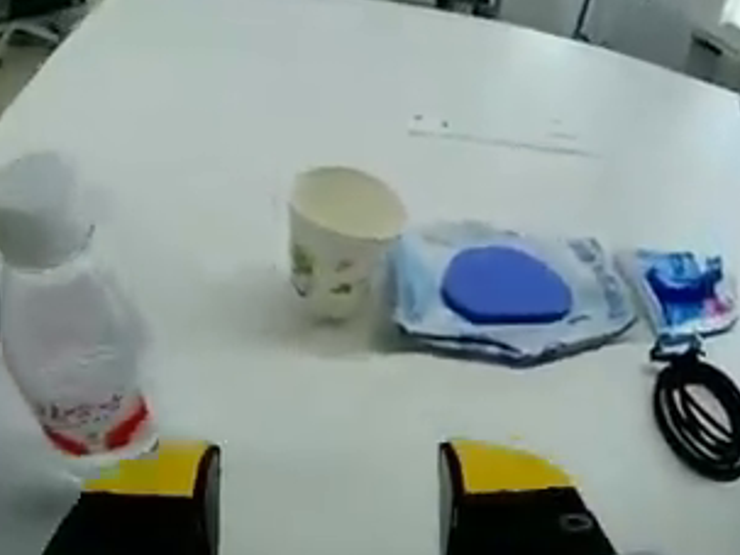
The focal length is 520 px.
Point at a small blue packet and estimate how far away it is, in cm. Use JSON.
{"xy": [682, 289], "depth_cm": 38.7}
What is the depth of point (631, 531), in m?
0.229
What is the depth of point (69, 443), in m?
0.163
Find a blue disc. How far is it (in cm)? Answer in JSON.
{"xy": [504, 289], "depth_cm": 36.7}
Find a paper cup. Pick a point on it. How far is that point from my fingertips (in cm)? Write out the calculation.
Where the fingertips would meet: pixel (319, 419), depth: about 12.4 cm
Paper cup: pixel (345, 238), depth: about 28.2 cm
Ahead = object depth - fingertip depth = 28.2 - 12.4 = 15.8 cm
Right of the fingertips: about 1.1 cm
Down from the fingertips: about -4.1 cm
Straight-line distance = sqrt(ahead^2 + right^2 + down^2) = sqrt(15.8^2 + 1.1^2 + (-4.1)^2) = 16.4 cm
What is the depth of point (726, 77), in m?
1.833
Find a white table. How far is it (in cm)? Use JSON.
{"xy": [243, 81], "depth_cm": 60.6}
